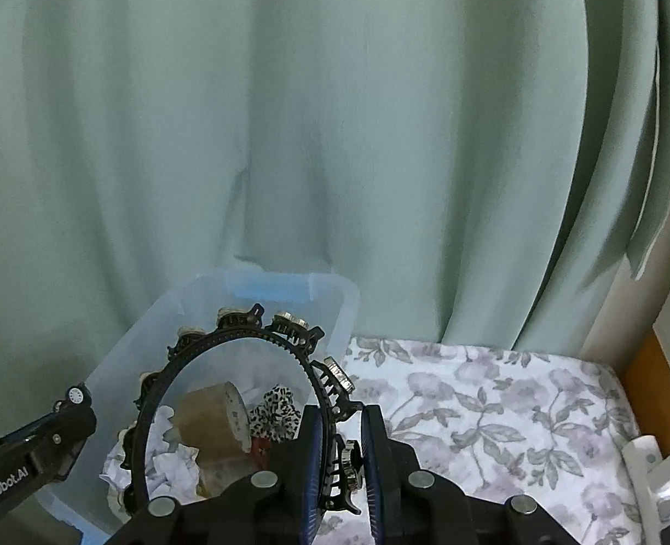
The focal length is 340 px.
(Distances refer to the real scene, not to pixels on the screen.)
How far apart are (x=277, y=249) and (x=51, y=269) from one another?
0.941 feet

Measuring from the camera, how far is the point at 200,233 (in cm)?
39.2

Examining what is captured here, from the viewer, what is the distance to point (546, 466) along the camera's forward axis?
28.2 centimetres

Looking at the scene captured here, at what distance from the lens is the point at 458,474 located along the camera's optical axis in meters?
0.295

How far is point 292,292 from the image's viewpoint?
354mm

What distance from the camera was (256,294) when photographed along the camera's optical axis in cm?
36.6

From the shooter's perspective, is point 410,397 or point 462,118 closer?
point 462,118

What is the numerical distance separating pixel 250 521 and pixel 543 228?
1.222 ft

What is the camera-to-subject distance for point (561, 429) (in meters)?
0.322

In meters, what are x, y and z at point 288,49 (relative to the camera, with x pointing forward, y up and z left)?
(0.271, 0.219, 0.044)

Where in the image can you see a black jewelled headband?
(244, 334)

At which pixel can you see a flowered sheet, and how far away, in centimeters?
[496,406], 37.1 centimeters

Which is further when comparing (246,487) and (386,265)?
(386,265)

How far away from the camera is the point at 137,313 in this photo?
1.397 feet

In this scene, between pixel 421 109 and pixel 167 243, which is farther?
pixel 167 243

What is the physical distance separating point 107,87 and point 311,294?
1.134 ft

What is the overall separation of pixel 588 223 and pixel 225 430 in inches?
17.48

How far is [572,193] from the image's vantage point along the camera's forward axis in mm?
301

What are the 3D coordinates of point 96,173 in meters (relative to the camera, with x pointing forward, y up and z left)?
(0.331, 0.137, 0.295)
